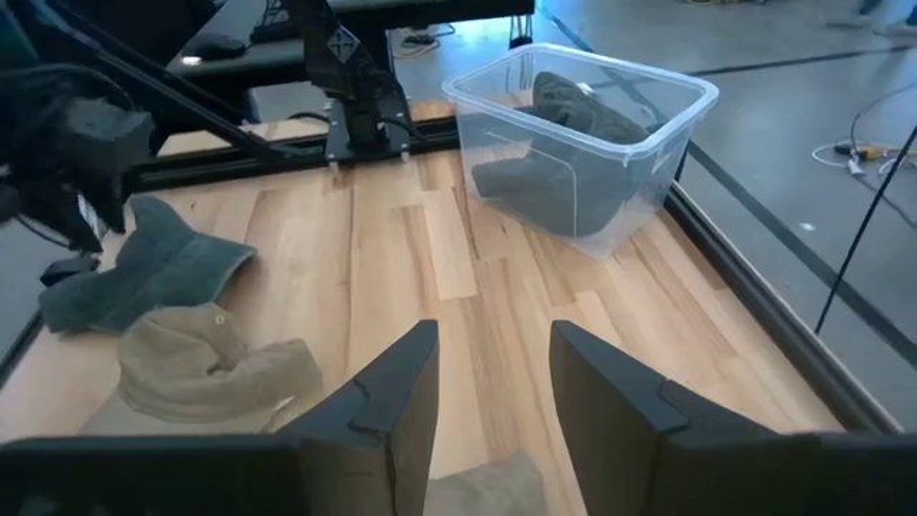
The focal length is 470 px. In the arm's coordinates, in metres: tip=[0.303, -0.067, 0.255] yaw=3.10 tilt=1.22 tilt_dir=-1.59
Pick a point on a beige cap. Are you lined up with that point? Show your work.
Beige cap: pixel (205, 386)
Going straight down, the gripper lands: below the picture
Offset right in the picture ~ -0.218 m
Offset up in the picture ~ 0.138 m
Picture right, in the arm's axes = (cos(yaw), sin(yaw)) = (cos(3.10), sin(3.10)) = (-0.999, 0.042)
Picture up, in the arm's axes = (-sin(yaw), cos(yaw)) = (-0.042, -0.999)
Move = offset right * picture right + offset up * picture up = -0.218 * (-0.999, 0.042) + 0.138 * (-0.042, -0.999) = (0.212, -0.147) m
Goal = tip + move = (0.303, -0.067) + (0.212, -0.147) = (0.515, -0.214) m
Distance to move = sqrt(0.212**2 + (-0.147)**2) = 0.258 m
Lined up (within 0.02 m)? 0.258 >= 0.02, so no
